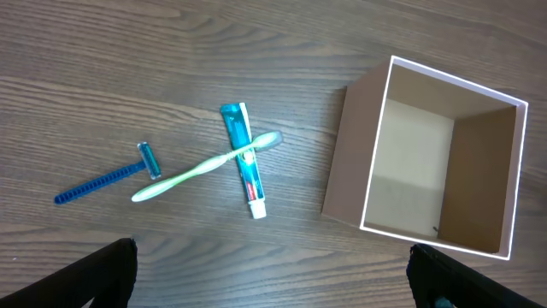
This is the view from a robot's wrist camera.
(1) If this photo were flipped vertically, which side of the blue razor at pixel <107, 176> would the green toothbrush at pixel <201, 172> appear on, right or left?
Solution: right
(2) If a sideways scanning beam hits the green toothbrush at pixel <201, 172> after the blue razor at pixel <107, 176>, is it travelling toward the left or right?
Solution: right
